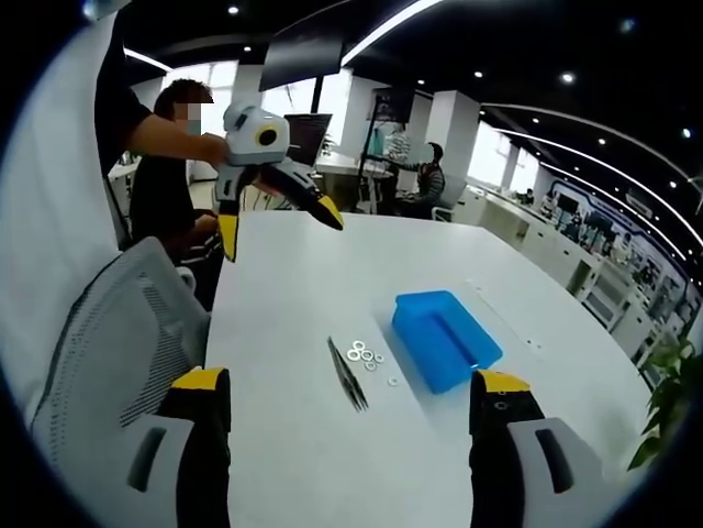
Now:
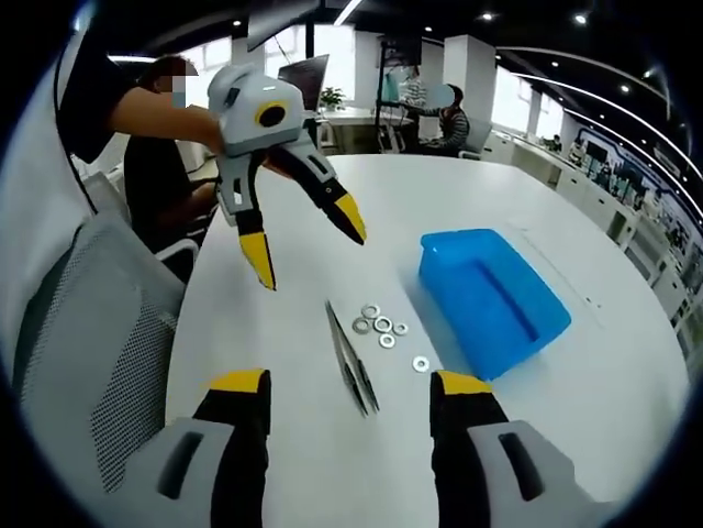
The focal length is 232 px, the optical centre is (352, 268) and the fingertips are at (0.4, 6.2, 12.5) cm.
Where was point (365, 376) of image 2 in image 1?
[358, 387]
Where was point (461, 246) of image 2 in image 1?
[424, 303]
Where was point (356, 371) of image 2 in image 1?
[352, 384]
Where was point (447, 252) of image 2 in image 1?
[414, 307]
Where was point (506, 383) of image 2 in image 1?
[451, 397]
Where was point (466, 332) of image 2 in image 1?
[424, 362]
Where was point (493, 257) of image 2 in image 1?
[447, 311]
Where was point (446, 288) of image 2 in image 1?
[411, 332]
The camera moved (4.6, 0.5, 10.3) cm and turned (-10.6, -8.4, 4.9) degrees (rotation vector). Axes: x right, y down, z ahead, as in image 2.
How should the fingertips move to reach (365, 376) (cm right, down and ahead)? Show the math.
In image 1: (358, 387)
Lens distortion: too large to triangulate
Depth by eye ≈ 17.9 cm
Right of the camera ≈ 1.0 cm
Down from the camera ≈ 9.0 cm
Offset = (right, down, depth) - fingertips = (1.0, 9.0, 17.9) - (0.4, 6.2, 12.5) = (0.6, 2.8, 5.4) cm
Would closing now pinch that exact spot? no
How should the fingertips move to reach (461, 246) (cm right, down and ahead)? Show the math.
In image 1: (424, 303)
Lens distortion: small
Without the rotation = (424, 303) rotated by (10.6, 8.4, -4.9) degrees = (464, 252)
Parallax in y = 252 - 246 = 6 px, too small to triangulate
Depth by eye ≈ 27.1 cm
Right of the camera ≈ 13.9 cm
Down from the camera ≈ -2.8 cm
Offset = (right, down, depth) - fingertips = (13.9, -2.8, 27.1) - (0.4, 6.2, 12.5) = (13.5, -9.0, 14.6) cm
Would closing now pinch that exact spot? no
